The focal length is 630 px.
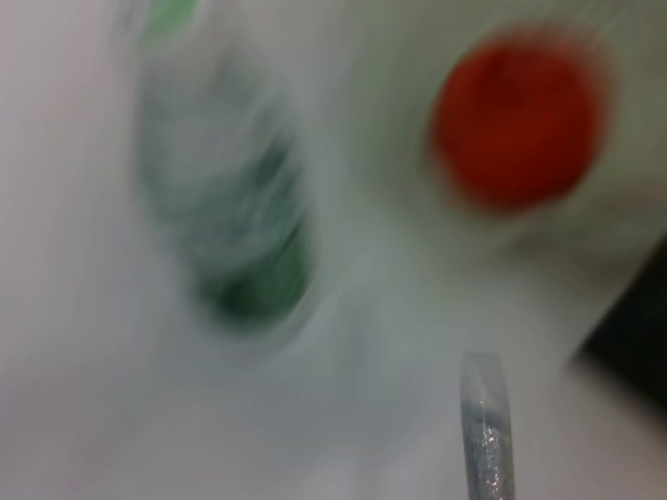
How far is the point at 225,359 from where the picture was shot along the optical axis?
1.076ft

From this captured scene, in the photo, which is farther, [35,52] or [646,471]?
[35,52]

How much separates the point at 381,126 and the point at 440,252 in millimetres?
93

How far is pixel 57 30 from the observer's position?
450 mm

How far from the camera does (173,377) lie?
325 mm

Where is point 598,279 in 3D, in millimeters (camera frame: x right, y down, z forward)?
(137, 15, 337)

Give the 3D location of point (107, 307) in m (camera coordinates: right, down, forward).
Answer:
(-0.127, 0.031, 0.347)

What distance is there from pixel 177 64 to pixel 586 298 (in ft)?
0.981

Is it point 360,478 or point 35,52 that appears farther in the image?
point 35,52

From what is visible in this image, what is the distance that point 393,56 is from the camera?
0.403 meters

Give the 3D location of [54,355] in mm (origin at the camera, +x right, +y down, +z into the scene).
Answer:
(-150, 55, 335)

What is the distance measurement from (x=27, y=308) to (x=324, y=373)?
0.169m

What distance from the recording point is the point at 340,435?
306mm

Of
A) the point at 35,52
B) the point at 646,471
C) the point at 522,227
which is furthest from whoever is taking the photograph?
the point at 35,52

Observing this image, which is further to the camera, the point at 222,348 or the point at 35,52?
the point at 35,52

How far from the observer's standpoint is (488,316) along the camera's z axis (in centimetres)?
33.1

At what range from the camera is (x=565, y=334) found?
1.062 ft

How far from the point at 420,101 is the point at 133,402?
0.238m

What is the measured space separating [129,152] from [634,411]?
31.9cm

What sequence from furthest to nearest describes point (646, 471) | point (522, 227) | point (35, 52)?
point (35, 52) → point (522, 227) → point (646, 471)

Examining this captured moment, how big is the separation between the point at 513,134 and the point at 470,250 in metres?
0.067

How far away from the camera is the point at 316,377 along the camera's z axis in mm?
321

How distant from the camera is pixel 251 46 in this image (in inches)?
17.01
